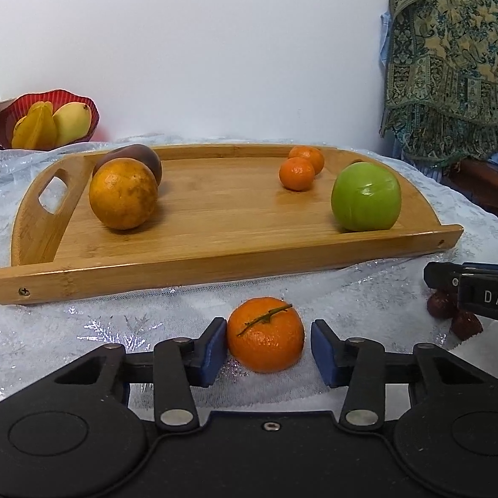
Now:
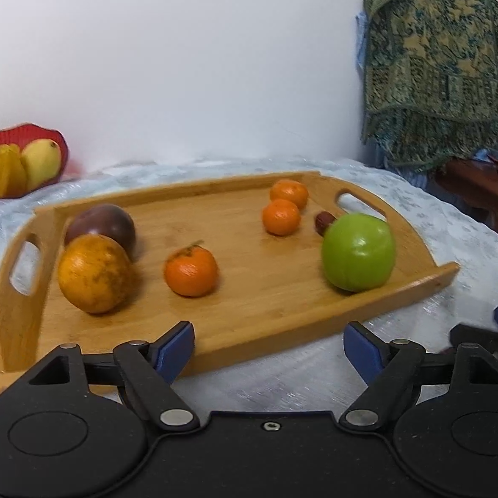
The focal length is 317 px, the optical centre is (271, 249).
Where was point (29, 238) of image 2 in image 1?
[59, 173]
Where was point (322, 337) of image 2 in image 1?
[327, 266]
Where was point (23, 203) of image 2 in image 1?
[53, 154]
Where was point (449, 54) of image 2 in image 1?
[469, 58]
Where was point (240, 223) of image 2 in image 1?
[258, 179]
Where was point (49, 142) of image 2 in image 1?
[82, 105]
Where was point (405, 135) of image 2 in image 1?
[421, 130]
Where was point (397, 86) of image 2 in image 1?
[417, 83]
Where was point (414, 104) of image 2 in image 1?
[432, 101]
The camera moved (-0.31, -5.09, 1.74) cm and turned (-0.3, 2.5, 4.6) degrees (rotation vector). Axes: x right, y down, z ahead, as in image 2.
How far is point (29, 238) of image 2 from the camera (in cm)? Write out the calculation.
Same point in image 1: (59, 173)
Lens distortion: too large to triangulate
Depth by eye ~ 23.9 cm
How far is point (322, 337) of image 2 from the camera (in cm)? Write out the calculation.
Same point in image 1: (327, 266)
Lens distortion: small
Without the rotation = (327, 266) rotated by (0.3, -2.5, -4.6) degrees = (314, 260)
Parallax in y = 260 - 337 = -77 px
Pixels from centre = 260 - 249 = 11 px
Depth = (focal length * move down - pixels from centre * move ahead) / parallax = (317 * (-5.09) - 11 * 1.74) / (-77) = (-1613.53 - 19.14) / (-77) = -1632.67 / (-77) = 21.2 cm
